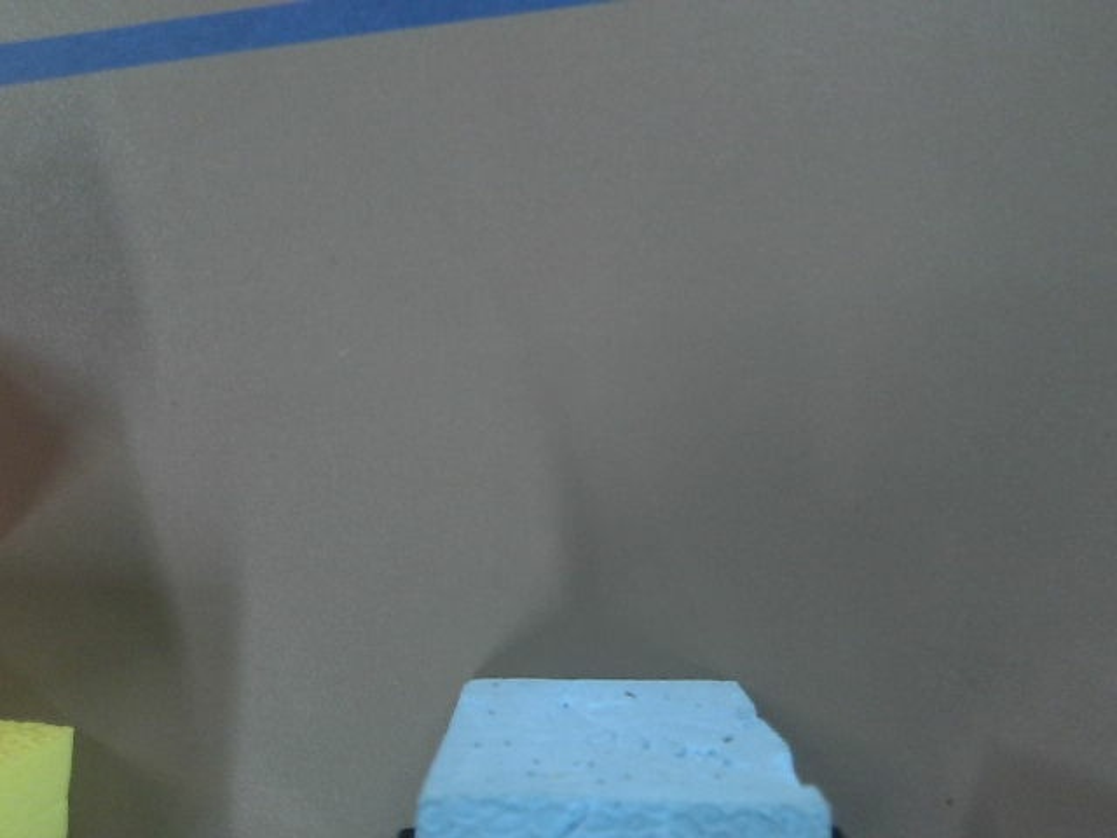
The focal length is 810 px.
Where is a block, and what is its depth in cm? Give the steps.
Pixel: (541, 758)
Endpoints: (437, 758), (791, 758)
Apparent size = 791 − 437 = 354 px
Actual size ≈ 5.8 cm
Depth = focal length × actual size ÷ apparent size = 810 × 5.8 ÷ 354 = 13.3 cm
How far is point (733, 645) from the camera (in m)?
0.179
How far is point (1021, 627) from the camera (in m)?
0.178
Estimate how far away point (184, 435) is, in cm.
18.3
